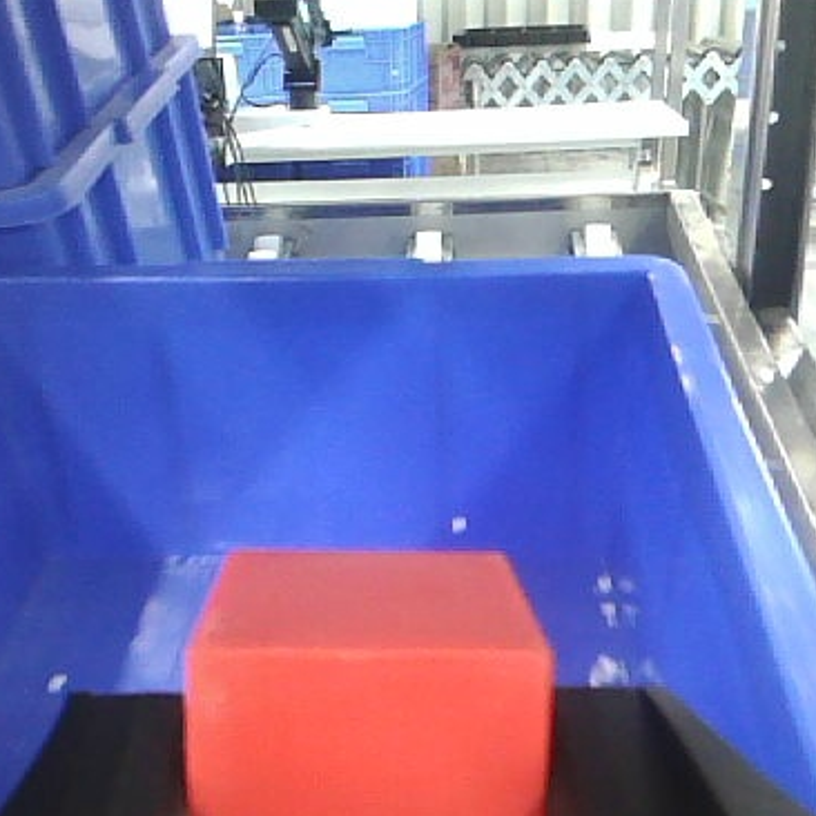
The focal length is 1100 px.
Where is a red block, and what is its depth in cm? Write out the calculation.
Location: (368, 725)
Opposite edges: (186, 762), (547, 762)
Span in the image = 547 - 186 = 361 px
Actual span ≈ 3.5 cm
Depth = focal length * actual span / span in the image = 1100 * 3.5 / 361 = 10.7 cm
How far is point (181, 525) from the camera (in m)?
0.610
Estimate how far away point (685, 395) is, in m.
0.419
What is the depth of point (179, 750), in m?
0.105
